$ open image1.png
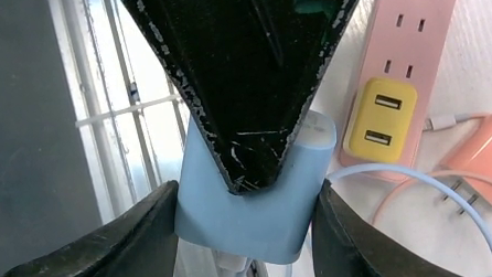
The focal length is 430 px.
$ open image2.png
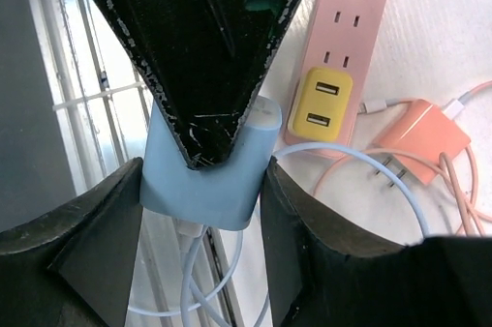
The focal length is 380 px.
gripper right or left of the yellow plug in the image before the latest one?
left
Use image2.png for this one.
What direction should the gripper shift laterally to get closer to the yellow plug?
right
